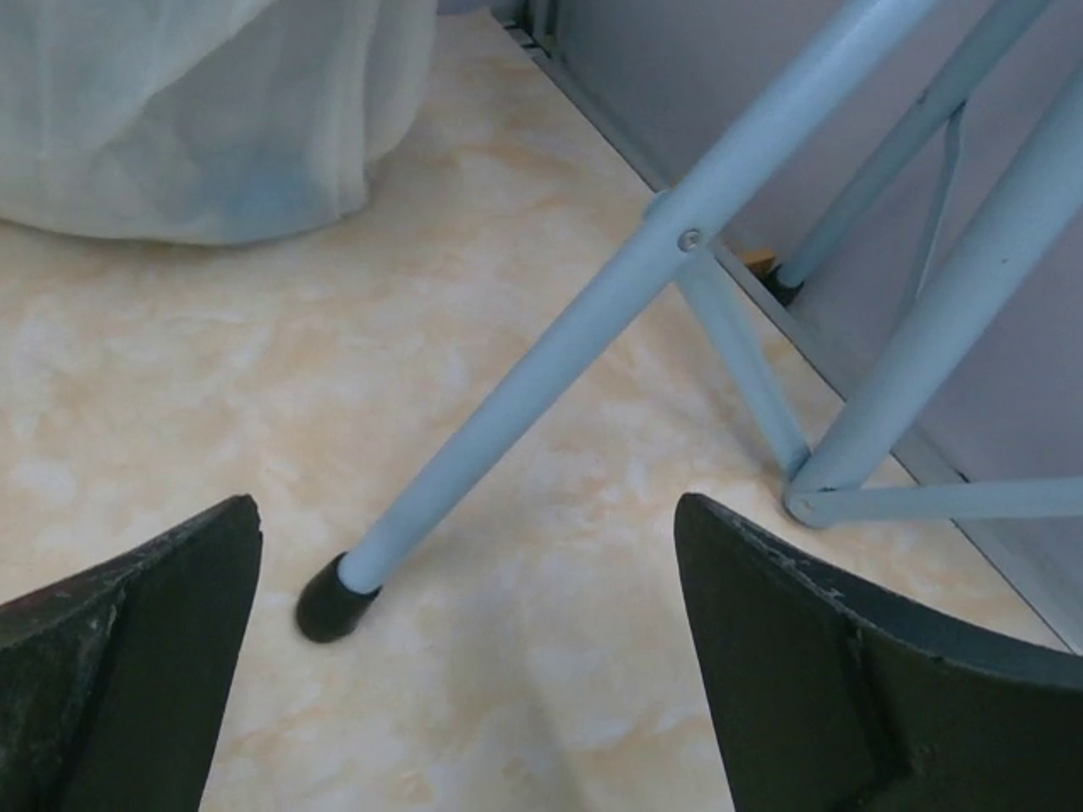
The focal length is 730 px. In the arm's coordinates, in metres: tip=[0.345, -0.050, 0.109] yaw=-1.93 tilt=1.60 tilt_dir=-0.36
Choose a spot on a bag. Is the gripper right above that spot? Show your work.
Bag: at (146, 119)
Going straight down, the gripper lands at: (462, 688)
Error right in the image ≈ -0.102 m
Error up in the image ≈ 0.132 m
Image right, in the arm's axes = (cos(yaw), sin(yaw)) = (cos(-1.93), sin(-1.93)) = (-0.352, -0.936)
Image up, in the arm's axes = (-sin(yaw), cos(yaw)) = (0.936, -0.352)
Move = error right × image right + error up × image up = -0.102 × (-0.352, -0.936) + 0.132 × (0.936, -0.352) = (0.159, 0.049) m
Goal = tip + move = (0.345, -0.050) + (0.159, 0.049) = (0.504, -0.001) m
Distance to move = √(0.159² + 0.049²) = 0.166 m
Lined up (within 0.02 m)? 0.166 ≥ 0.02, so no
